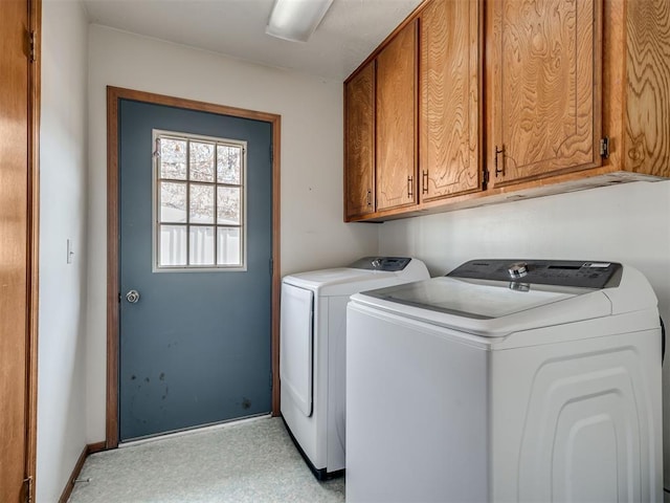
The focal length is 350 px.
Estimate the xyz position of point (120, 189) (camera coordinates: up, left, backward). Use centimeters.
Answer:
(38, 130, -212)

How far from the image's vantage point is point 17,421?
1126 mm

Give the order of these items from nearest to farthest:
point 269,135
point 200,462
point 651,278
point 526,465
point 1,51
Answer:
point 526,465
point 1,51
point 651,278
point 200,462
point 269,135

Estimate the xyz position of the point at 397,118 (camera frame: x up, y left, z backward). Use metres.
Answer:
(0.78, -0.37, -2.05)

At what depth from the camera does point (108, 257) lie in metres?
2.08

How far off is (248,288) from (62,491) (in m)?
1.35

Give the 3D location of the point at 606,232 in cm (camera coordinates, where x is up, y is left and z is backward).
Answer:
(8, -107, -137)

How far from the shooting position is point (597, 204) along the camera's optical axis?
1.40m

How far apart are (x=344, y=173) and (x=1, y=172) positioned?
2042 millimetres

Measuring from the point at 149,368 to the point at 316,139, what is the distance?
1939 millimetres

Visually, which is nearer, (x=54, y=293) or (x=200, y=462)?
(x=54, y=293)

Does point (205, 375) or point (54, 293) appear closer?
point (54, 293)

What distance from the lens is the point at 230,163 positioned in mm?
2396

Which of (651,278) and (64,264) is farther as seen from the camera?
(64,264)

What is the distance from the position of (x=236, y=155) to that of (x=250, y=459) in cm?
192

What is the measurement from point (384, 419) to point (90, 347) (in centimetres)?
183

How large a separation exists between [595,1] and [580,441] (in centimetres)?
128

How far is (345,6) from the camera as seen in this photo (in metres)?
1.85

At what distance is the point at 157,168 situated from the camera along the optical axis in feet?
7.23

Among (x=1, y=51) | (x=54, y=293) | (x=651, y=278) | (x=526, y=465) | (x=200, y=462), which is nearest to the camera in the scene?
(x=526, y=465)

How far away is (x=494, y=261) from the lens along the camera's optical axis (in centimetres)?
160

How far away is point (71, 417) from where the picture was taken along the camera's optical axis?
1743 millimetres

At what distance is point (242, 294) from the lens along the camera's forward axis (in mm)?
2406
